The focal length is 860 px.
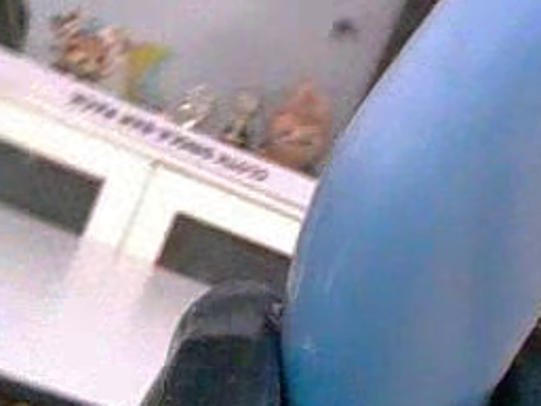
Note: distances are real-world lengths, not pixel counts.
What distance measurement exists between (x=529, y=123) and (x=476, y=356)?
0.019 meters

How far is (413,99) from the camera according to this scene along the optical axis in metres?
0.064

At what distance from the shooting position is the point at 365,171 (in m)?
0.065

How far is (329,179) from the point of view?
0.226ft

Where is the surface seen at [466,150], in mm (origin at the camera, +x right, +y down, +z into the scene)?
(14, -4, 62)

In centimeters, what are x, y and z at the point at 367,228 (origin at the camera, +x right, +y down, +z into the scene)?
(0.7, 0.2, 6.5)

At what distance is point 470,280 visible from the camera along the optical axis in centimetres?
6.3

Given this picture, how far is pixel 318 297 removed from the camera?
69 mm

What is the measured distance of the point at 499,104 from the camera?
0.061 metres

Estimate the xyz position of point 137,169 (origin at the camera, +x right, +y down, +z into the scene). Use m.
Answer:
(-0.192, -0.047, 1.257)

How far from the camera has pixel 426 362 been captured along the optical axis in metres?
0.066

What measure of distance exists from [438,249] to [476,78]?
13 millimetres

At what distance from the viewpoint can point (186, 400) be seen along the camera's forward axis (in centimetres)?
6.7

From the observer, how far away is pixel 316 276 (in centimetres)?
6.9
